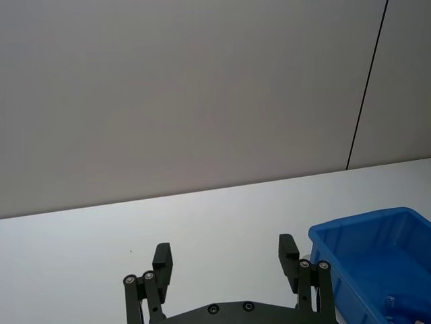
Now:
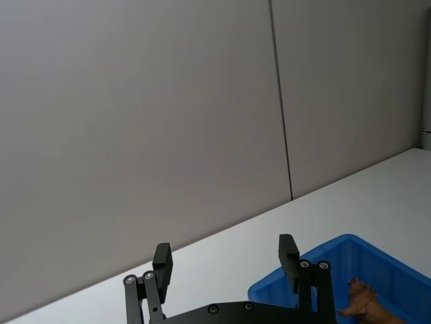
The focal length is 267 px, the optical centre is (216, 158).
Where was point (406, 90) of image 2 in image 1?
out of view
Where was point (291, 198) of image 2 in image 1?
[346, 167]
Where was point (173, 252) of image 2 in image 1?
[231, 186]
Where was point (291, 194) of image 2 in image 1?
[347, 163]
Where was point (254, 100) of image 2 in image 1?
[344, 63]
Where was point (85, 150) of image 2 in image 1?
[183, 77]
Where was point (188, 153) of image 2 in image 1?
[269, 101]
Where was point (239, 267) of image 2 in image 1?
[291, 212]
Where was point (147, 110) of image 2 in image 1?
[245, 51]
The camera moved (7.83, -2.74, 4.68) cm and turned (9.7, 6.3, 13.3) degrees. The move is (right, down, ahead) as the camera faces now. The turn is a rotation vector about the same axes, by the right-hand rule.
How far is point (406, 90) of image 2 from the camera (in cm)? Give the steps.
Same point in image 1: out of view, so can't triangulate
Depth by eye ≈ 67.9 cm
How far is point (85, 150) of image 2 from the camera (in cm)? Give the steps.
Same point in image 1: (183, 77)
Lens distortion: small
Without the rotation = (183, 77) rotated by (-9.7, -6.3, -13.3) degrees = (142, 136)
Parallax in x = 142 - 85 = 57 px
Pixels from centre = 142 - 216 = -74 px
Depth = (focal length · move right - pixels from centre · move ahead) / parallax = (267 · 7.83 - (-74) · 4.68) / 57 = (2090.61 - (-346.32)) / 57 = 2436.93 / 57 = 42.8 cm
